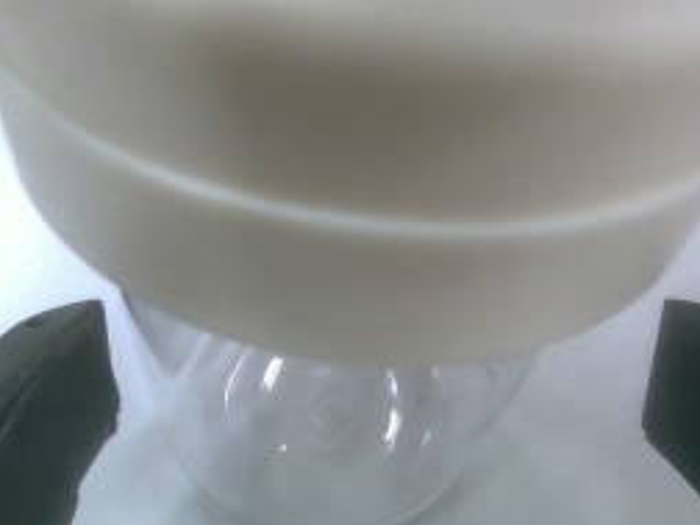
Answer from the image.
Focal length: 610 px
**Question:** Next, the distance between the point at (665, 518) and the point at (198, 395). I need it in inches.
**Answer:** 4.4 inches

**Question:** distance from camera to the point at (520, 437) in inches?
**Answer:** 5.7 inches

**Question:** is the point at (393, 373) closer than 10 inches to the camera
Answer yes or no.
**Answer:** yes

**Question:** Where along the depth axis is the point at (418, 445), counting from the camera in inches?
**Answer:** 5.6 inches

